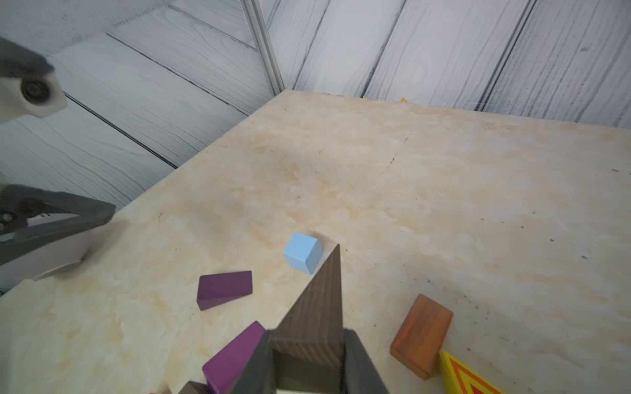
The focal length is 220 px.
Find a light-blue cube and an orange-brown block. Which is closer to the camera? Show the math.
Light-blue cube: pixel (303, 251), depth ≈ 23.3 cm
Orange-brown block: pixel (415, 348), depth ≈ 16.9 cm
Compare the depths: 16.9 < 23.3
Closer to the camera: orange-brown block
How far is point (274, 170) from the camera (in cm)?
38.9
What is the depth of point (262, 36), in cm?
54.7
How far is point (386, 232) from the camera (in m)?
0.26
